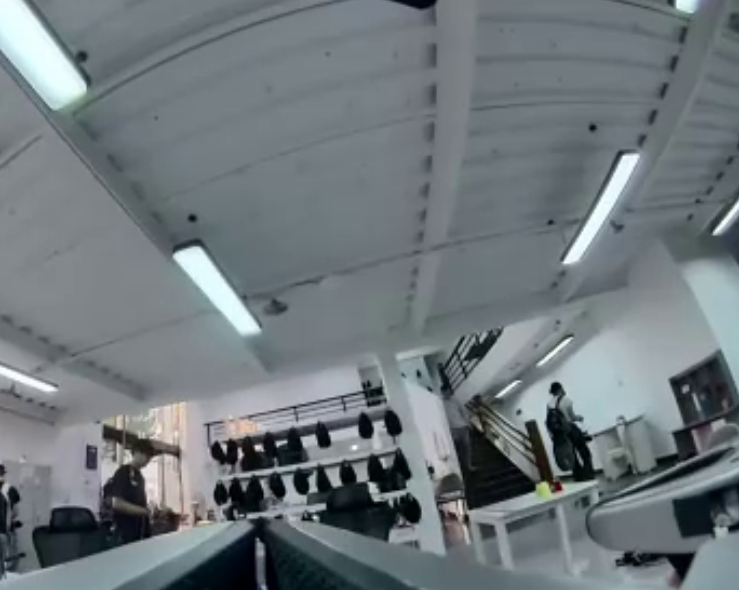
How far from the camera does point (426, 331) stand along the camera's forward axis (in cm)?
424.7

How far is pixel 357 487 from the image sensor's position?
189.7cm

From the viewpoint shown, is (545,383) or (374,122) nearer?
(374,122)

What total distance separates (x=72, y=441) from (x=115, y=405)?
135.7 cm

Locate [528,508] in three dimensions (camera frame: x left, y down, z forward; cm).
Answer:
(-111.7, 129.3, 186.6)

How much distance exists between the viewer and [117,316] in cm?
244.7

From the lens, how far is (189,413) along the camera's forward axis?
15.399 feet

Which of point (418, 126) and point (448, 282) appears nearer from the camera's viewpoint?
point (418, 126)

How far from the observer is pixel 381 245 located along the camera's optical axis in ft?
9.55

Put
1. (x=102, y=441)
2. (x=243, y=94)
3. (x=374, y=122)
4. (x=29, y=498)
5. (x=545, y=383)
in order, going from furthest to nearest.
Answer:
1. (x=545, y=383)
2. (x=102, y=441)
3. (x=29, y=498)
4. (x=374, y=122)
5. (x=243, y=94)

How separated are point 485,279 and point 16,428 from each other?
6599 millimetres

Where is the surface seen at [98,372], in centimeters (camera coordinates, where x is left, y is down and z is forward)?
(324.3, 84.7, 296.7)

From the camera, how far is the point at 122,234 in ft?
6.07

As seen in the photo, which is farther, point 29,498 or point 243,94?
point 29,498

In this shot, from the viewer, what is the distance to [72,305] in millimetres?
2103

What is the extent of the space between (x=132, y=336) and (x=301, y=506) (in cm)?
247.7

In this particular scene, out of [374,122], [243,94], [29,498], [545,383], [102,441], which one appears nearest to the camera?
[243,94]

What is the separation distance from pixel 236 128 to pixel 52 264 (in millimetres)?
1732

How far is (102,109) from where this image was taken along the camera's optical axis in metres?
1.24

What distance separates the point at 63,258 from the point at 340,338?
3.12m

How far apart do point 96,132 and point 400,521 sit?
3883 mm

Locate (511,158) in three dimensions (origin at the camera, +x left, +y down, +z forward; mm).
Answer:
(-1092, -1031, 2536)

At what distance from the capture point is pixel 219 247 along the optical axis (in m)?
2.31
